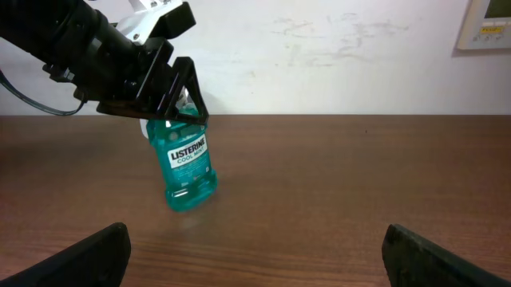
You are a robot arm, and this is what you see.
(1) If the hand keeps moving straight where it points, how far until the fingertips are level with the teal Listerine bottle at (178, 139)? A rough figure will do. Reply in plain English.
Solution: In the pointing direction, the distance still to close between the jaws and the teal Listerine bottle at (178, 139) is 22 centimeters.
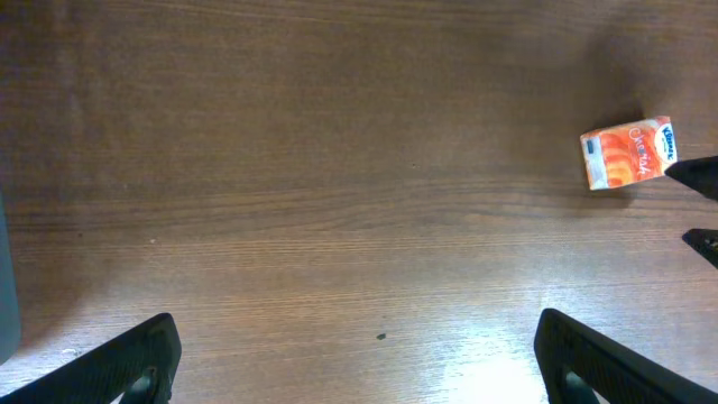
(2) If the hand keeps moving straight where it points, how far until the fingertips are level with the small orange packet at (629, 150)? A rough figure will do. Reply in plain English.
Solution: In the pointing direction, the distance still to close between the jaws and the small orange packet at (629, 150) is 24 centimeters.
